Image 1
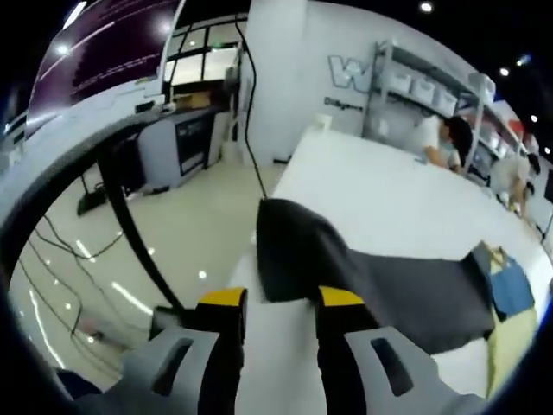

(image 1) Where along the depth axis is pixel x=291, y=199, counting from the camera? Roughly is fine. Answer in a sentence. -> The camera is 25 centimetres from pixel x=291, y=199.
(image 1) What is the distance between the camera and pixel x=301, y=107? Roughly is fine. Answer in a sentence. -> It's roughly 220 centimetres from the lens.
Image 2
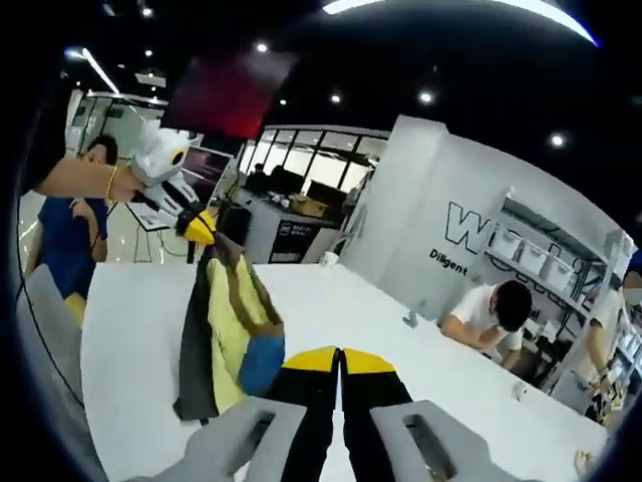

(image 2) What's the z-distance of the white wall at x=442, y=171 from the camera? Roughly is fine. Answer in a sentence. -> Its depth is about 238 centimetres.
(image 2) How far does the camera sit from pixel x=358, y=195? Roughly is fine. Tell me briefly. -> About 266 centimetres from the camera.
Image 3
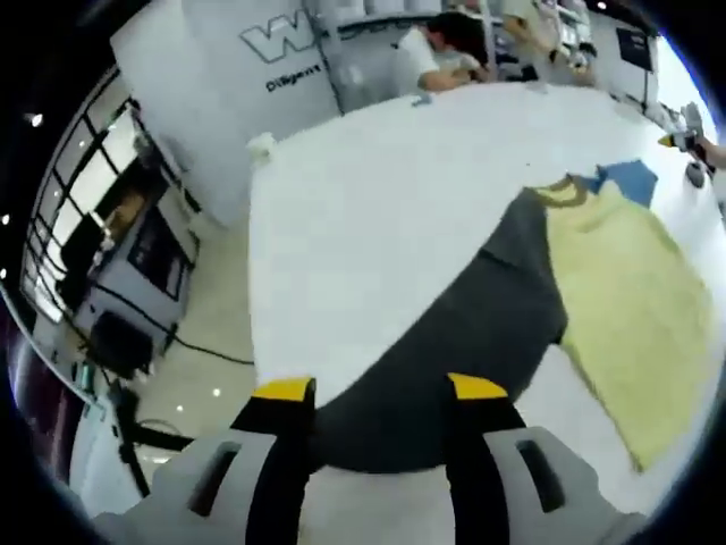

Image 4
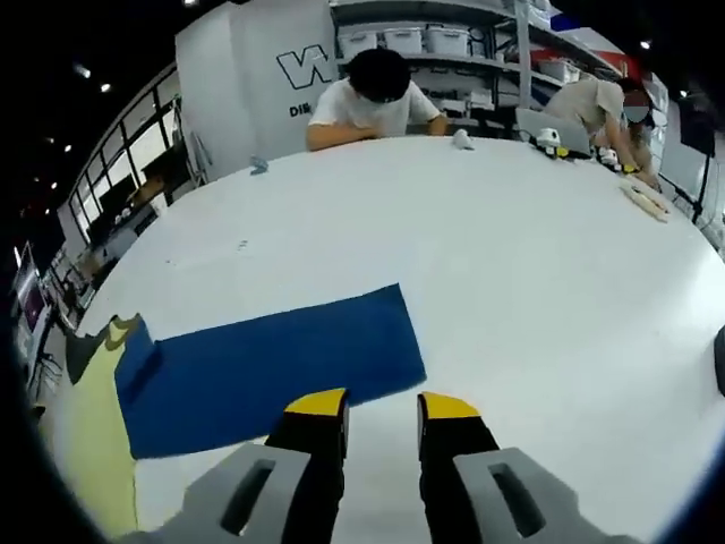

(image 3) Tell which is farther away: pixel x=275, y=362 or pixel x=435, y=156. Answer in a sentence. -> The farther one is pixel x=435, y=156.
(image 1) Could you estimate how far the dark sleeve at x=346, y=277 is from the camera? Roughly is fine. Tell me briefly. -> Around 12 centimetres.
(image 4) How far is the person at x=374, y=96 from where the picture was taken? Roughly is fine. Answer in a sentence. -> I'd say 63 centimetres.
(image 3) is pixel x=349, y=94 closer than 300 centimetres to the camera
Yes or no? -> Yes
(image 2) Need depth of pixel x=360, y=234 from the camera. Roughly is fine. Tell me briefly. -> 282 centimetres from the camera.
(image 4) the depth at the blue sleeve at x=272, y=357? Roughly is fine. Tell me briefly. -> 17 centimetres, roughly.
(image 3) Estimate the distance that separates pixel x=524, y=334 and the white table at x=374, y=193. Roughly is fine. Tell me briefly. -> Roughly 28 centimetres.
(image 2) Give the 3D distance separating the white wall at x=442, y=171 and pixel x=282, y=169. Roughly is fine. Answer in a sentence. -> They're about 225 centimetres apart.
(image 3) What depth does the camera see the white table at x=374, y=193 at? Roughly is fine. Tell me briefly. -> Depth: 36 centimetres.
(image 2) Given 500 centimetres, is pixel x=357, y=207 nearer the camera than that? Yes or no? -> Yes
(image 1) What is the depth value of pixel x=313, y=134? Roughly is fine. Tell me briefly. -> 65 centimetres, roughly.
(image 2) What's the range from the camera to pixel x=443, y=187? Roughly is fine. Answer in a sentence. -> The depth is 238 centimetres.
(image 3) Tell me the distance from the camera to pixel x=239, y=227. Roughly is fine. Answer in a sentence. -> Pixel x=239, y=227 sits about 199 centimetres away.
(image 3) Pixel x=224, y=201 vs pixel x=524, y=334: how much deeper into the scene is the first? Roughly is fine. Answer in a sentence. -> Depth difference is 182 centimetres.
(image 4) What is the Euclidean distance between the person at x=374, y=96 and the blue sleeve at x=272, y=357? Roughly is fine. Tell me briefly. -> Straight line: 83 centimetres.
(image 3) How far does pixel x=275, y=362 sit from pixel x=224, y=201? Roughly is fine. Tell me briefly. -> Estimated: 235 centimetres.
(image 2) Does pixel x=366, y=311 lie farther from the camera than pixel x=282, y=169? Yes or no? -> No
